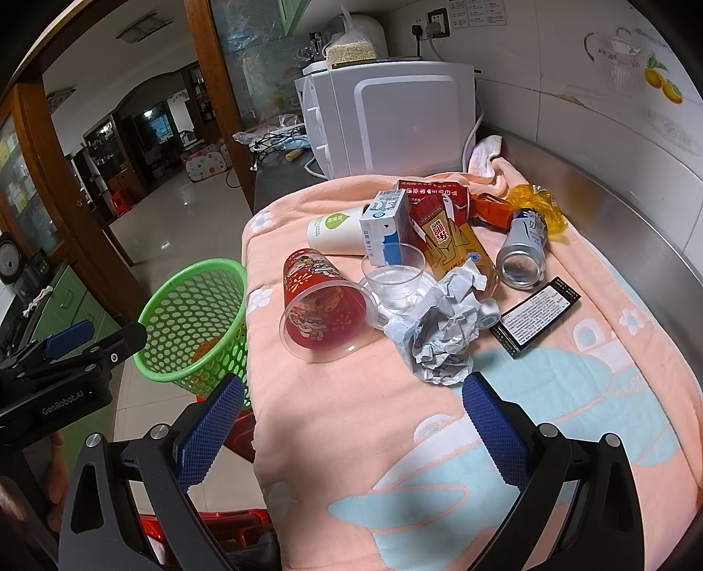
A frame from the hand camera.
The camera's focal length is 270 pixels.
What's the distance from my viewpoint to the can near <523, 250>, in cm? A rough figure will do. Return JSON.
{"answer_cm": 24}
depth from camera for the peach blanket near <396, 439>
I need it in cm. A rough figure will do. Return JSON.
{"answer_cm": 20}
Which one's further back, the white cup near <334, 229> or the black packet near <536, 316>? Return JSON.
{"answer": "white cup"}
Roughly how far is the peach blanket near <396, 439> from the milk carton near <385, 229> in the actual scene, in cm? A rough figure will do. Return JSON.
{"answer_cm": 21}
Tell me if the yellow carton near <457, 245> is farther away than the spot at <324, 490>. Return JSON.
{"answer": true}
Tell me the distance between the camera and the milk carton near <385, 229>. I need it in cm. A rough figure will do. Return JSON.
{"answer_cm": 29}
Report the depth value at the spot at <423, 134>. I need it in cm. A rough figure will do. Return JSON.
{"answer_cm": 39}
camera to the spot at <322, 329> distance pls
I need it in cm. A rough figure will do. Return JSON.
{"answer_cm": 27}
